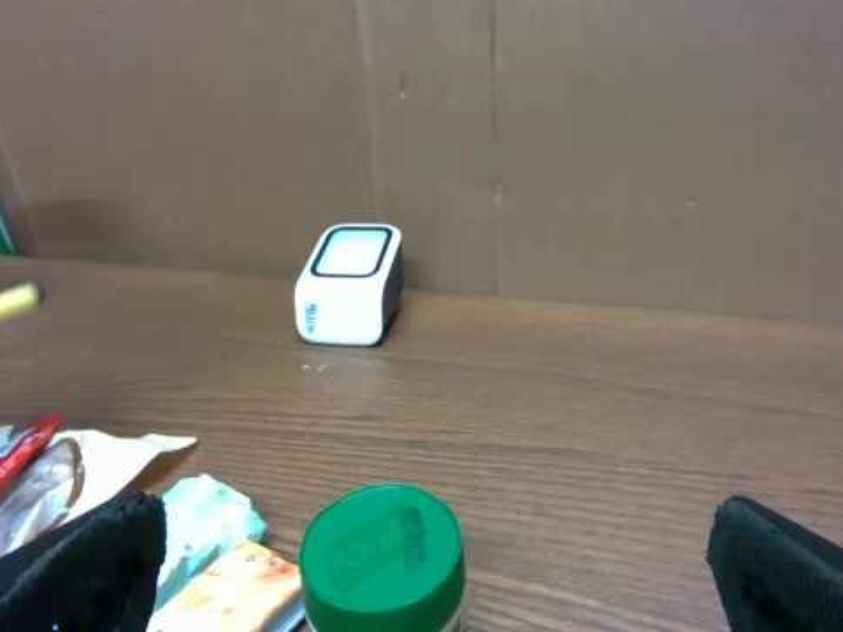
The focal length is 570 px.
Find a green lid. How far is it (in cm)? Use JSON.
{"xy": [381, 560], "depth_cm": 22.1}
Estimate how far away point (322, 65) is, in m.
0.624
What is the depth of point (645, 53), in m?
0.512
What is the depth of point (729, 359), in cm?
50.2
